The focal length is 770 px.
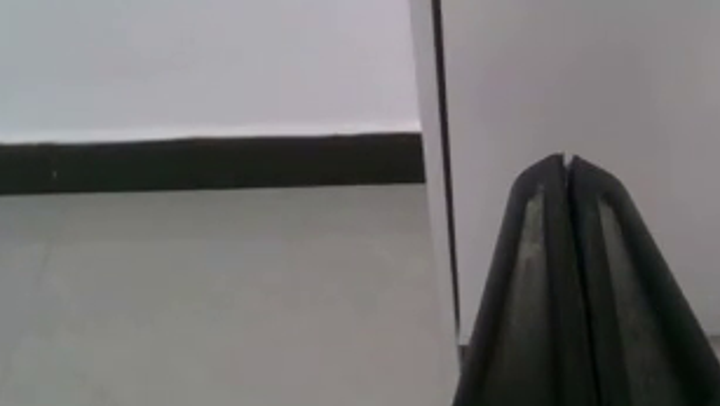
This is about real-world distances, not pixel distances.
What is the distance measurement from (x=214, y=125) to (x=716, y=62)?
442mm

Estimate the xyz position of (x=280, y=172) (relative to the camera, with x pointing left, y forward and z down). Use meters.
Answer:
(0.064, 0.665, -0.026)

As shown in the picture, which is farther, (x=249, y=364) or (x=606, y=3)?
(x=249, y=364)

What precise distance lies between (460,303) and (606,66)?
0.17 m

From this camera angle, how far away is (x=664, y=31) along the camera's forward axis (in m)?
0.27

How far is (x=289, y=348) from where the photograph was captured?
603 mm

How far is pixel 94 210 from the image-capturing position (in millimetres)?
698

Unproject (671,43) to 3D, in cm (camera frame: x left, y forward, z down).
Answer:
(-11.5, 26.9, -6.0)

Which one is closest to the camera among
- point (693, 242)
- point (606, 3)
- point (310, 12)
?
point (606, 3)

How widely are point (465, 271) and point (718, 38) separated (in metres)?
0.17

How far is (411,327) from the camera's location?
59.7cm

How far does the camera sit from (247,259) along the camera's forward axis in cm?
65.0

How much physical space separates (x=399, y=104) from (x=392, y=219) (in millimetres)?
100

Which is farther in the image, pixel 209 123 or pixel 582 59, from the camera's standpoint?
pixel 209 123

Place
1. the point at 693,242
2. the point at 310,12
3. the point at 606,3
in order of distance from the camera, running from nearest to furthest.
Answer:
the point at 606,3, the point at 693,242, the point at 310,12

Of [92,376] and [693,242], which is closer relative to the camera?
[693,242]

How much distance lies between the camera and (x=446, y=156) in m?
0.33

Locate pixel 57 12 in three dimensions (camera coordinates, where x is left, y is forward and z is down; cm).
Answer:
(20.5, 57.6, -13.1)

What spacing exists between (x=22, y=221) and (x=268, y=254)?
214mm

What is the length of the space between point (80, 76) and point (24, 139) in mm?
91

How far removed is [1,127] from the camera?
2.171ft

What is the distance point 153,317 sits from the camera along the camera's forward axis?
633 millimetres

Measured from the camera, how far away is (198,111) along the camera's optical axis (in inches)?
24.85
